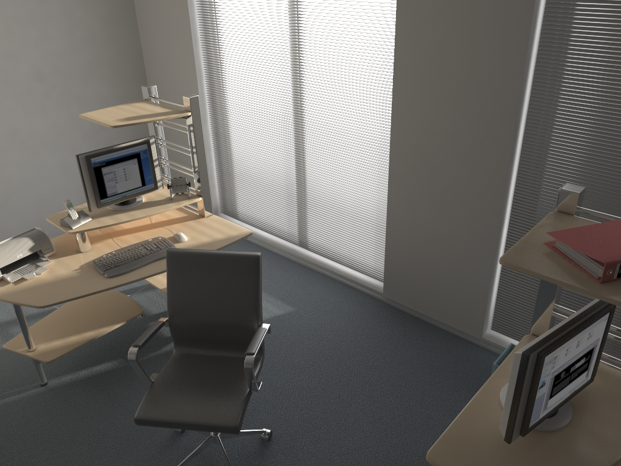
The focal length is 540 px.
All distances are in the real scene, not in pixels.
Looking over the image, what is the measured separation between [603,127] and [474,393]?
64.7 inches

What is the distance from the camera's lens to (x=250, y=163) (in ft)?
15.3

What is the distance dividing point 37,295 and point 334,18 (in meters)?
2.55

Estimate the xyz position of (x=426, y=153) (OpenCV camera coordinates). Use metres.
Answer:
(0.72, -0.49, 3.34)

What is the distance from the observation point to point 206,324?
8.96 feet

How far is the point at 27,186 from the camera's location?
4.62 m

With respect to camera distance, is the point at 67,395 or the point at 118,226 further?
the point at 118,226

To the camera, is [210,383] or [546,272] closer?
[546,272]

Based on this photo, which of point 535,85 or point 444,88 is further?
point 444,88

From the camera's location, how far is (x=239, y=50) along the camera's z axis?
4.23 m

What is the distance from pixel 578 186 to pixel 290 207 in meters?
2.77

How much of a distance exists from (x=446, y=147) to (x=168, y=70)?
9.26 ft

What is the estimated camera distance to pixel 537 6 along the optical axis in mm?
2645

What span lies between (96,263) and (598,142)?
2.84 metres

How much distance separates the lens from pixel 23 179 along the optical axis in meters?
4.57

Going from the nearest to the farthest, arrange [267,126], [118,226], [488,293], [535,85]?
[535,85]
[488,293]
[118,226]
[267,126]

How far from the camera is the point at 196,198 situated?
365cm

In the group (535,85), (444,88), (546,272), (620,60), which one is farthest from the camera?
(444,88)

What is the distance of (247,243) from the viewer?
16.1 ft

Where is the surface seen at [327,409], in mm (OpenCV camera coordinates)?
(97, 1025, 3130)

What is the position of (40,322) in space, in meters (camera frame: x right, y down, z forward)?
(-1.74, 0.58, 3.47)

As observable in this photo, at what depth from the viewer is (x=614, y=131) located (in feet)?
8.68

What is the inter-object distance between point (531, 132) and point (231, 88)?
2.50 metres
